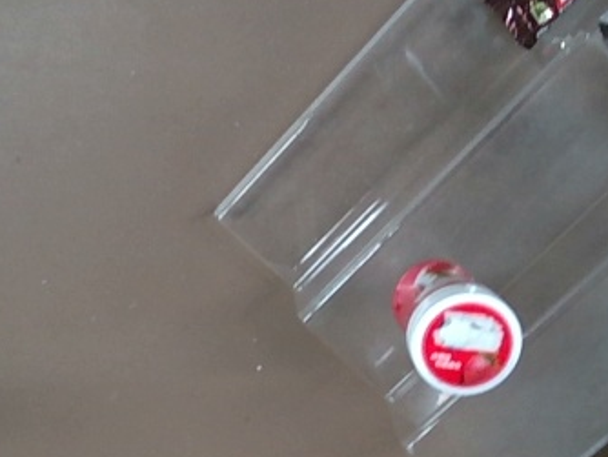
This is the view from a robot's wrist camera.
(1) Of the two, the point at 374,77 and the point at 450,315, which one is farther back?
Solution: The point at 374,77, by depth.
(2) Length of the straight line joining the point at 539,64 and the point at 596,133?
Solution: Best guess: 6 cm.
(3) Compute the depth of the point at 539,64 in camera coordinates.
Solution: Approximately 48 cm.
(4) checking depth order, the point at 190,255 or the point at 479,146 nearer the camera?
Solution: It looks like the point at 479,146 is nearer.
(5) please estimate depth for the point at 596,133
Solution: 46 cm, roughly.
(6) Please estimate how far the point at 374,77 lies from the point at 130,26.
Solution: About 17 cm apart.
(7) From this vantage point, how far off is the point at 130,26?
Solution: 49 cm.
